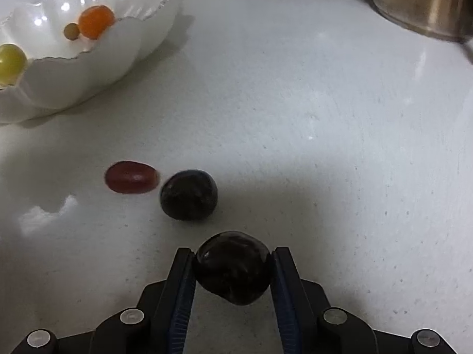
> To set a sponge in the opposite half of the image from the red oval fruit near (125, 176), should the robot put it in the left or right half?
Right
> Which side of the white scalloped bowl near (66, 71) do I nudge, right or left, so it ends up farther from the middle of the image?
Right
> Which sits closer to the frame's left border: the dark round fruit near (232, 264) or the red oval fruit near (125, 176)?
The red oval fruit
